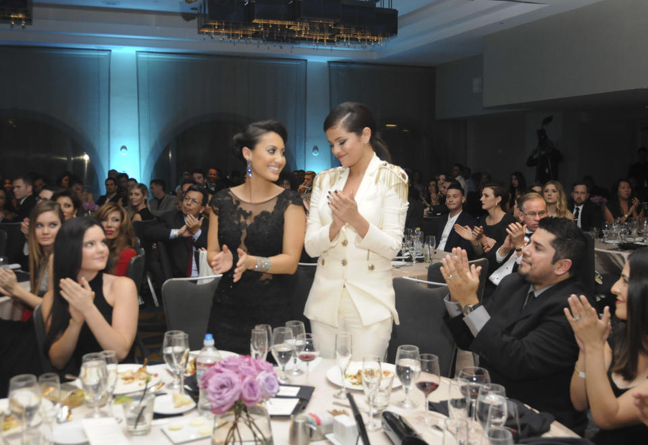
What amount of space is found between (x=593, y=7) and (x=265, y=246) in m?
7.92

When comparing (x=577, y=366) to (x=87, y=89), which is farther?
(x=87, y=89)

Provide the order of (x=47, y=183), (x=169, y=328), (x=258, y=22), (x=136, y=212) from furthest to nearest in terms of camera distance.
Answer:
(x=47, y=183), (x=258, y=22), (x=136, y=212), (x=169, y=328)

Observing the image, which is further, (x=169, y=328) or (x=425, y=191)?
(x=425, y=191)

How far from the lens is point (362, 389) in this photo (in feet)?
6.71

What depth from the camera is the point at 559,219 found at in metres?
2.65

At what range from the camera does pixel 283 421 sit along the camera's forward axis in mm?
1806

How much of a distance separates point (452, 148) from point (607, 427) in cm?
1305

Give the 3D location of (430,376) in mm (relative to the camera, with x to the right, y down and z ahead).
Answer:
(336, 486, 1859)

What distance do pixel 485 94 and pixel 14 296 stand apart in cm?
937

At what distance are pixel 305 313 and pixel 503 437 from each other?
1359 mm

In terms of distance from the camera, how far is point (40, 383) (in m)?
1.73

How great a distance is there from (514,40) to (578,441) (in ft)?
31.7

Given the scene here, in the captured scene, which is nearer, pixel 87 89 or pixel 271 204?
pixel 271 204

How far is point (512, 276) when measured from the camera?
2.79 metres

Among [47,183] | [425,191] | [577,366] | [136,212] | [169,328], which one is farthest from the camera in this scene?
[425,191]

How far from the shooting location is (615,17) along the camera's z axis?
8.32m

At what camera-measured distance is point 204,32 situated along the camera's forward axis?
9438 mm

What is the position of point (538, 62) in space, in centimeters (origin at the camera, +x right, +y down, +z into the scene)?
(353, -262, 966)

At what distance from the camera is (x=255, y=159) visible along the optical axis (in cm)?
279

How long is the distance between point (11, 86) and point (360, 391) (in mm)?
11856

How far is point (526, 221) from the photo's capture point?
4.49 m

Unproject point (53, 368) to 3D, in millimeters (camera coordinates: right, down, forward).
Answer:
(-1213, 654, 2643)
